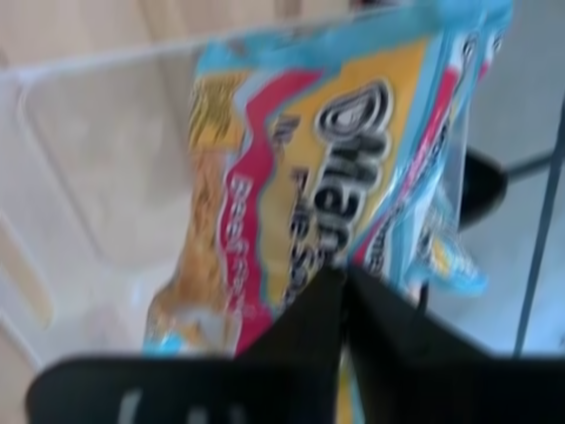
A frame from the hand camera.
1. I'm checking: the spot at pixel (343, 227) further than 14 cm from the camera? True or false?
False
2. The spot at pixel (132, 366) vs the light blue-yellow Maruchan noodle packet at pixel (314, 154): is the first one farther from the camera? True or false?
False
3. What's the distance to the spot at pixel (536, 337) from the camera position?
About 196.9 cm
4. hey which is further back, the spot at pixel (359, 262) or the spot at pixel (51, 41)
The spot at pixel (51, 41)
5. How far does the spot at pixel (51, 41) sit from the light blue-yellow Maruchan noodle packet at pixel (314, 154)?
About 14.2 cm
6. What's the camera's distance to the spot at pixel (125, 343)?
About 25.8 cm
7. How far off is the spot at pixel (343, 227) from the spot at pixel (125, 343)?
About 21.1 cm
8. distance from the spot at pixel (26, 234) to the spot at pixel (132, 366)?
About 21.2 cm
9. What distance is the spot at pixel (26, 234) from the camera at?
About 20.9 cm
